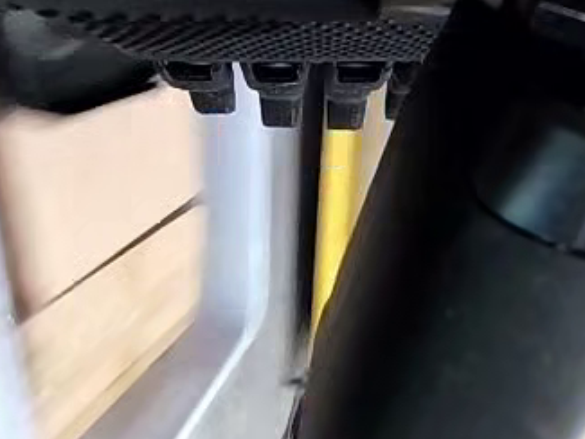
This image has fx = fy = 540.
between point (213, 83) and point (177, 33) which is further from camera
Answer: Point (213, 83).
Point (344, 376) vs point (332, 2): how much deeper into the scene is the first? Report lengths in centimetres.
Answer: About 2.2 centimetres.
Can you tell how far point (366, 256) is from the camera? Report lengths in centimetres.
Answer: About 7.5 centimetres.
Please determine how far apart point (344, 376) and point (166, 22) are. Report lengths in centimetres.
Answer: About 6.0 centimetres.
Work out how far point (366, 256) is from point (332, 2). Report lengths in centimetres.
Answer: About 3.4 centimetres.
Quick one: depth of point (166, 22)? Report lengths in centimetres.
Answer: About 8.3 centimetres.
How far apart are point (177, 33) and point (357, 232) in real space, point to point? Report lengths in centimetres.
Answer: About 4.7 centimetres.
